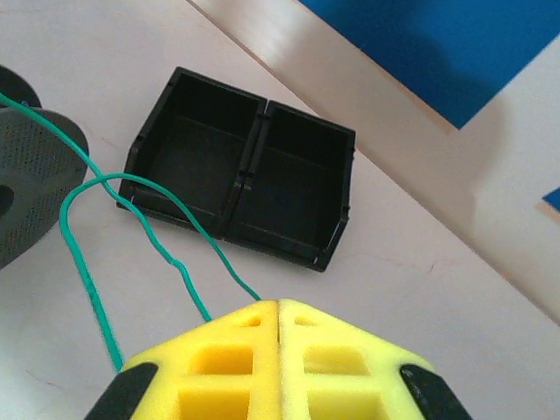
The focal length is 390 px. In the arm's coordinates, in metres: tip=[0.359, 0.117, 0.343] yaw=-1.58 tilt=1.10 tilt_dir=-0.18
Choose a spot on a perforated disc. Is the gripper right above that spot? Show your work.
Perforated disc: pixel (16, 172)
Where the gripper would land: (163, 413)
Offset right in the picture ≈ -0.147 m
Offset up in the picture ≈ 0.152 m
Picture right, in the arm's axes = (cos(yaw), sin(yaw)) = (cos(-1.58), sin(-1.58)) = (-0.009, -1.000)
Picture up, in the arm's axes = (-sin(yaw), cos(yaw)) = (1.000, -0.009)
Move = offset right × picture right + offset up × picture up = -0.147 × (-0.009, -1.000) + 0.152 × (1.000, -0.009) = (0.153, 0.146) m
New position = tip + move = (0.359, 0.117) + (0.153, 0.146) = (0.512, 0.263) m
Length of the move = √(0.153² + 0.146²) = 0.211 m
Lined up (within 0.02 m)? 0.211 ≥ 0.02, so no
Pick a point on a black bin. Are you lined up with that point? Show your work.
Black bin: pixel (291, 214)
Where the gripper would land: (163, 413)
Offset right in the picture ≈ 0.125 m
Offset up in the picture ≈ 0.224 m
Picture right, in the arm's axes = (cos(yaw), sin(yaw)) = (cos(-1.58), sin(-1.58)) = (-0.009, -1.000)
Picture up, in the arm's axes = (-sin(yaw), cos(yaw)) = (1.000, -0.009)
Move = offset right × picture right + offset up × picture up = 0.125 × (-0.009, -1.000) + 0.224 × (1.000, -0.009) = (0.223, -0.127) m
New position = tip + move = (0.359, 0.117) + (0.223, -0.127) = (0.582, -0.010) m
Length of the move = √(0.223² + (-0.127)²) = 0.257 m
Lined up (within 0.02 m)? 0.257 ≥ 0.02, so no
